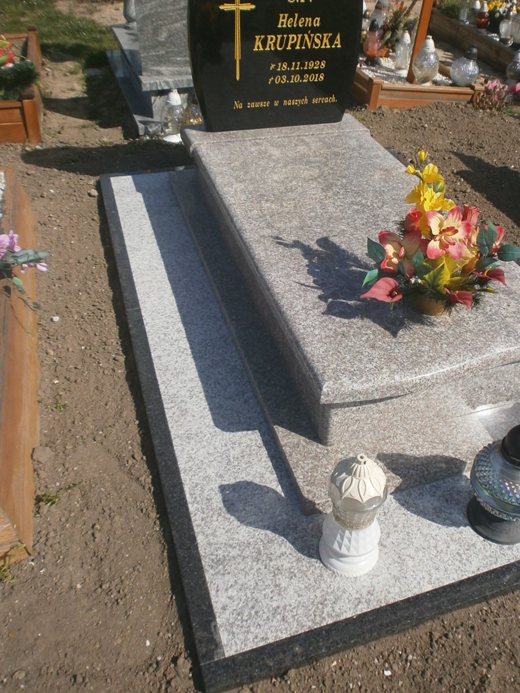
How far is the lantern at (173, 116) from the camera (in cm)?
353.6
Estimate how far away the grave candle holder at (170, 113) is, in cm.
353.6
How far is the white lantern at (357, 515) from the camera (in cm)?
130.6
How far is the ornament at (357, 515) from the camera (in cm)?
130.6
